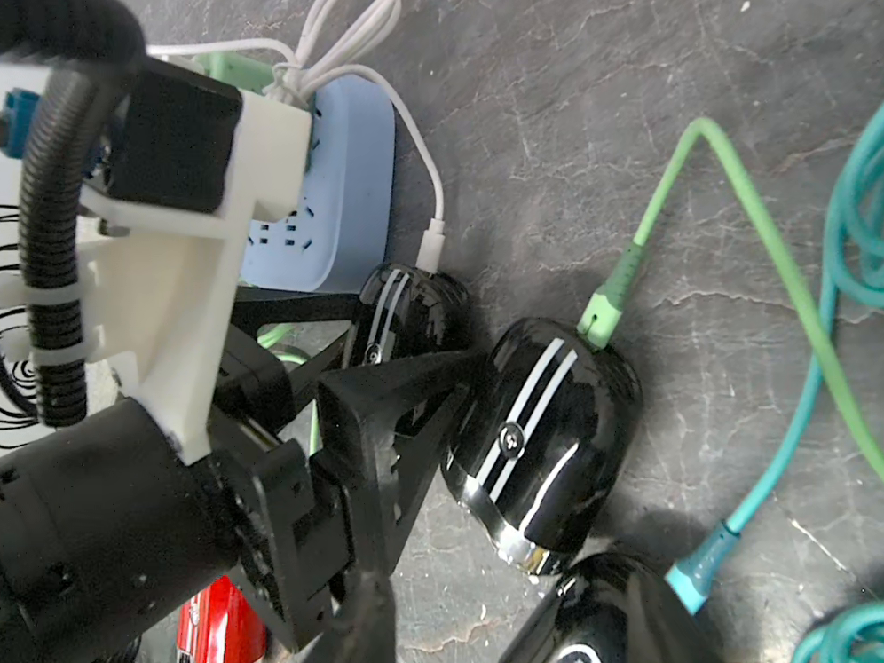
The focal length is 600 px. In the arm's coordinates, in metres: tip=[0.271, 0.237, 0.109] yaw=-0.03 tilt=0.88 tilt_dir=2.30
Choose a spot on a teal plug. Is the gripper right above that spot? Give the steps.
Teal plug: at (694, 573)
Spot straight below the gripper: (736, 496)
Gap right in the image ~ -0.007 m
Gap up in the image ~ -0.018 m
Image right, in the arm's axes = (cos(yaw), sin(yaw)) = (cos(-0.03), sin(-0.03)) = (1.000, -0.030)
Image up, in the arm's axes = (-sin(yaw), cos(yaw)) = (0.030, 1.000)
Move = gap right * image right + gap up * image up = -0.007 * (1.000, -0.030) + (-0.018) * (0.030, 1.000) = (-0.008, -0.018) m
Goal = tip + move = (0.271, 0.237) + (-0.008, -0.018) = (0.263, 0.219) m
Length of the move = sqrt((-0.008)**2 + (-0.018)**2) = 0.01970 m
Lined up (within 0.02 m)? 0.01970 < 0.02, so yes
